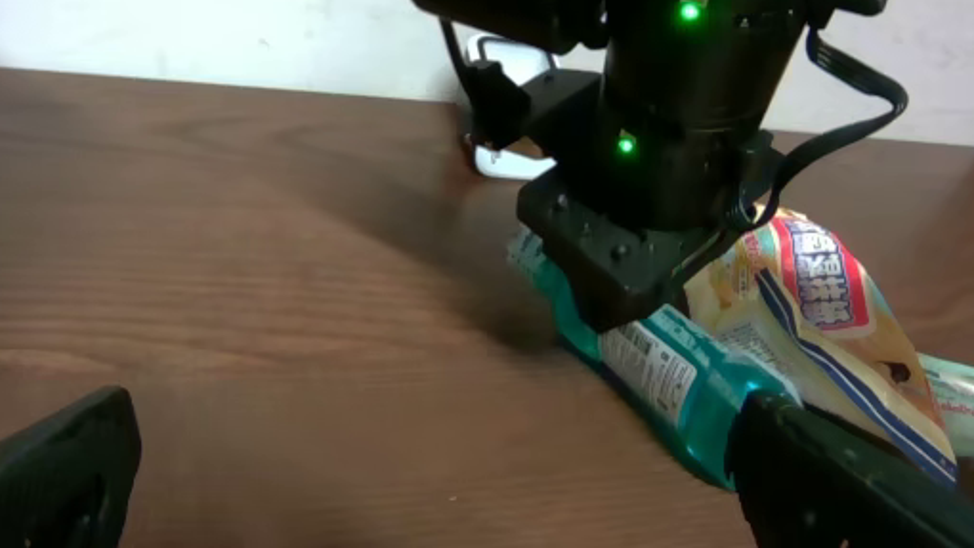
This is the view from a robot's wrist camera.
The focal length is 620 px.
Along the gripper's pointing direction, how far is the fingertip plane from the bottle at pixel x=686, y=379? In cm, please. approx. 16.2 centimeters
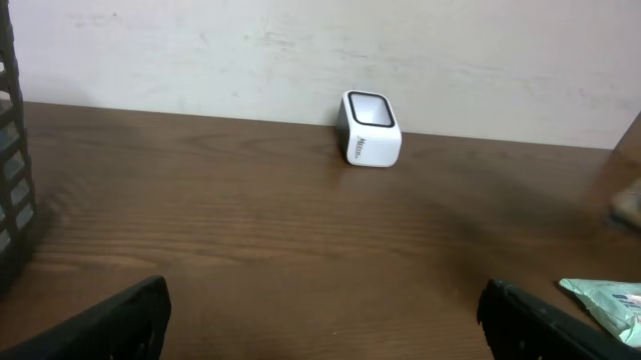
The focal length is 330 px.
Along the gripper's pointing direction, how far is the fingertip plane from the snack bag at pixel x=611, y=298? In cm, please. approx. 18.0 centimeters
